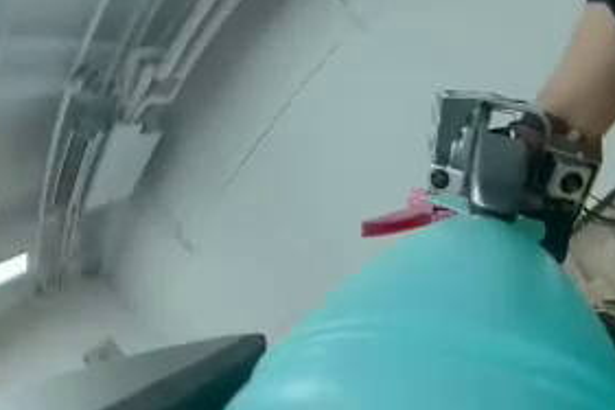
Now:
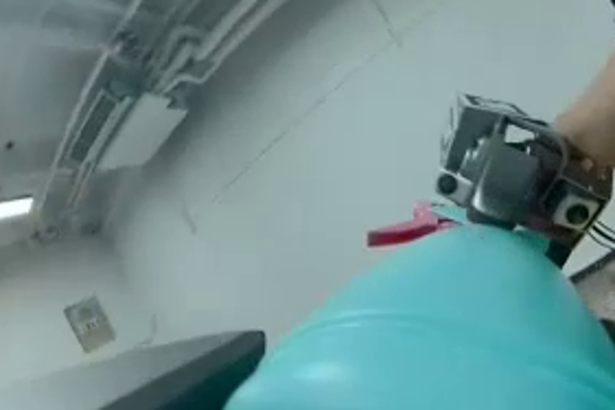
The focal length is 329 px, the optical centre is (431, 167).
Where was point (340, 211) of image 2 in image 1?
[330, 207]
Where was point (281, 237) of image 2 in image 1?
[278, 241]
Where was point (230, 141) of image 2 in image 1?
[210, 154]
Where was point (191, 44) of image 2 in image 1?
[152, 65]
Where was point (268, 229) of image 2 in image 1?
[264, 235]
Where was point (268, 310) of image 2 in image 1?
[279, 314]
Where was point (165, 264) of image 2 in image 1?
[169, 289]
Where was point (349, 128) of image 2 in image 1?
[326, 120]
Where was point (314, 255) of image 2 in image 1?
[314, 252]
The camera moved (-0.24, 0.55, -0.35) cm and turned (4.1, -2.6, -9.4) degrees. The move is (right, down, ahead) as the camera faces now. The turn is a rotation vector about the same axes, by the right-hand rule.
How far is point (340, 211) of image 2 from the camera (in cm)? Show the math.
In image 1: (330, 207)
Lens distortion: small
Without the rotation = (330, 207) rotated by (-4.1, 2.6, 9.4) degrees = (338, 214)
Shift in y = 214 − 211 = 3 px, too small to triangulate
Depth ≈ 268.4 cm
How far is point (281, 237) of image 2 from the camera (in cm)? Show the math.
In image 1: (278, 241)
Lens distortion: too large to triangulate
Depth ≈ 280.1 cm
